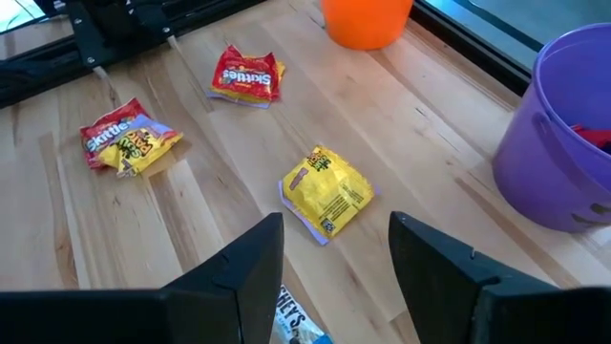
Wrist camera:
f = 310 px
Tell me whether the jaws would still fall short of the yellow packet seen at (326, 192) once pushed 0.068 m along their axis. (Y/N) Y
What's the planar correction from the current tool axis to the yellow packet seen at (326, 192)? right: 0.003 m, down: 0.064 m
